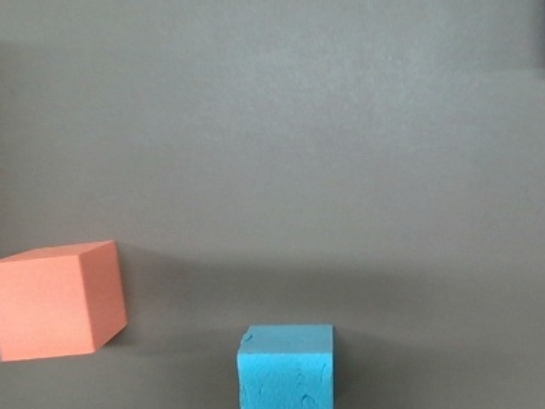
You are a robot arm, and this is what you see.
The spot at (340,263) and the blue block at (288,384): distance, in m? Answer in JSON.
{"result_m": 0.095}
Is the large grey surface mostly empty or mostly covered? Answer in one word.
Empty
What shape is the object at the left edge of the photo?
It is shaped like a cube.
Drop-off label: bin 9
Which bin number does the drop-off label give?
The label gives bin 9.
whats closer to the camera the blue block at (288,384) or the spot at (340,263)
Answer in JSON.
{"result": "blue block at (288,384)"}
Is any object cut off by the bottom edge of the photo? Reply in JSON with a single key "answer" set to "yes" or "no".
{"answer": "yes"}
